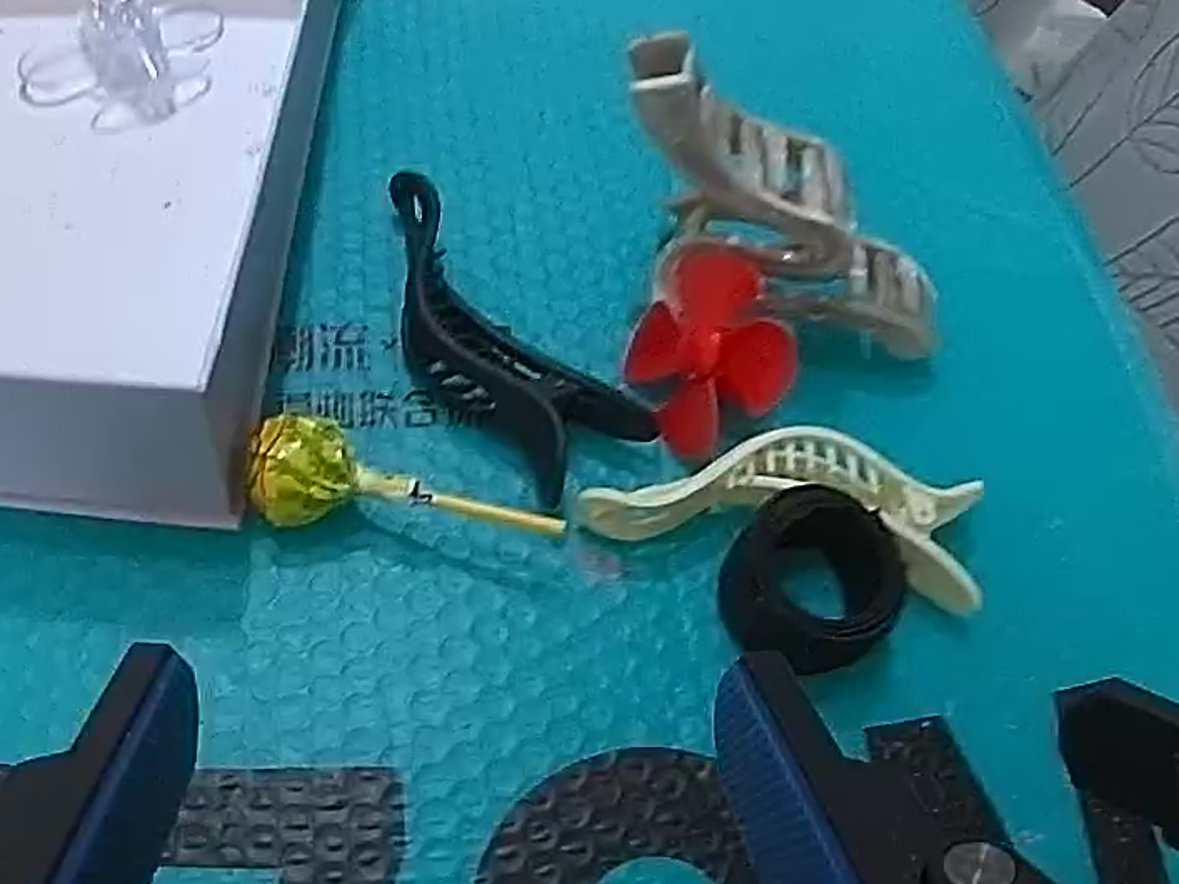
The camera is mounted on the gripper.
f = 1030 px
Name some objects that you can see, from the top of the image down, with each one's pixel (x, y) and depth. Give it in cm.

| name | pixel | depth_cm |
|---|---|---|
| red propeller | [706, 339] | 26.0 |
| black hair clip | [479, 371] | 25.6 |
| yellow lollipop | [301, 467] | 23.3 |
| black ring | [861, 551] | 23.7 |

